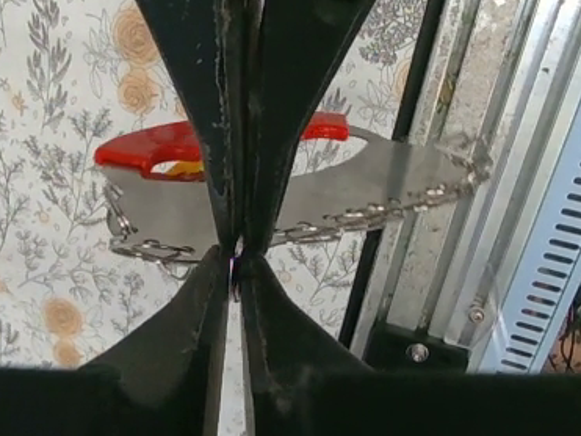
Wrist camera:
| point (256, 151) depth (from camera) (mm) | 123 |
| point (326, 10) camera distance (mm) | 94 |
| range point (489, 124) to point (326, 10) (mm) | 314 |
